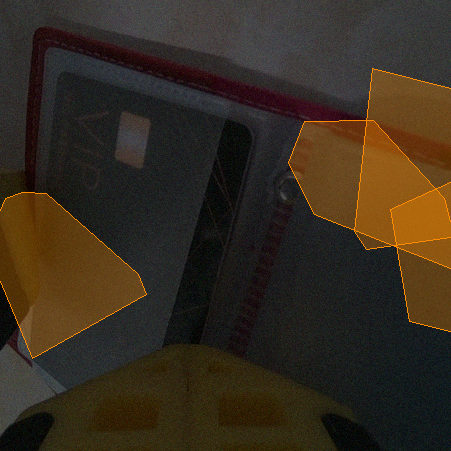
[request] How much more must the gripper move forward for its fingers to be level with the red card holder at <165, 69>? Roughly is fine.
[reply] 3 cm
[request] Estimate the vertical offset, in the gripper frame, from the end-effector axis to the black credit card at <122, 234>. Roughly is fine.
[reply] up: 2 cm
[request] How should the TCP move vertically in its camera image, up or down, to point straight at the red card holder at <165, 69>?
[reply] up
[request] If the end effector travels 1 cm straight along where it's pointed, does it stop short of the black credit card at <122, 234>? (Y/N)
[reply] Y
